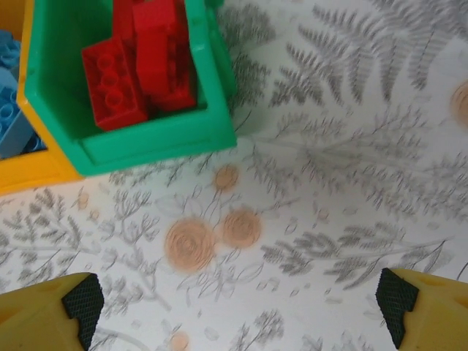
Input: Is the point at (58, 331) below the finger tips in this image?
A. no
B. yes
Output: B
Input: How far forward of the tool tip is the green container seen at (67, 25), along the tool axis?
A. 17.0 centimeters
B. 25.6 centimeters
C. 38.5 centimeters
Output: A
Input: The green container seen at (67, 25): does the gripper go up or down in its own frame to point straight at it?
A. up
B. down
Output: A
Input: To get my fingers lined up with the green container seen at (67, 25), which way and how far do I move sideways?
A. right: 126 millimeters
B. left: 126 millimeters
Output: B
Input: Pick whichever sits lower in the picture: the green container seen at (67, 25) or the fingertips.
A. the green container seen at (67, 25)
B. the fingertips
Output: B
